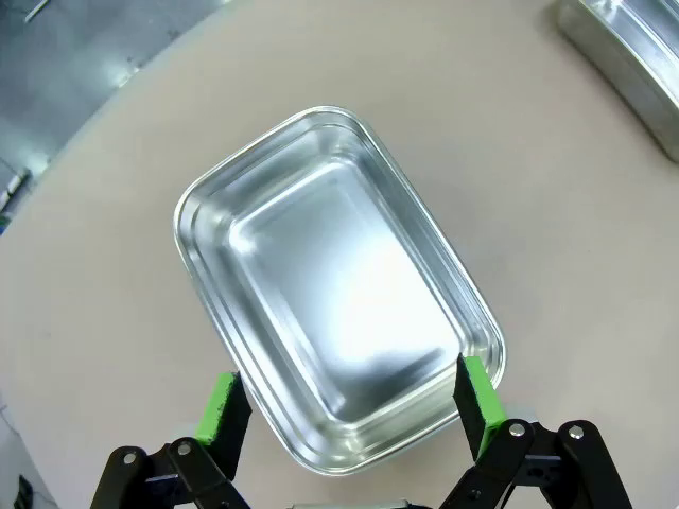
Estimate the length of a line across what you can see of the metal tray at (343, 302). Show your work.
True size ≈ 12.9 cm
Opposite edges: (232, 353), (437, 228)
Size in pixels = √((437 - 232)² + (353 - 228)²) = 240 px
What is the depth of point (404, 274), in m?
0.244
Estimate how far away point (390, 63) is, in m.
0.265
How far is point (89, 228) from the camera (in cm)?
28.6
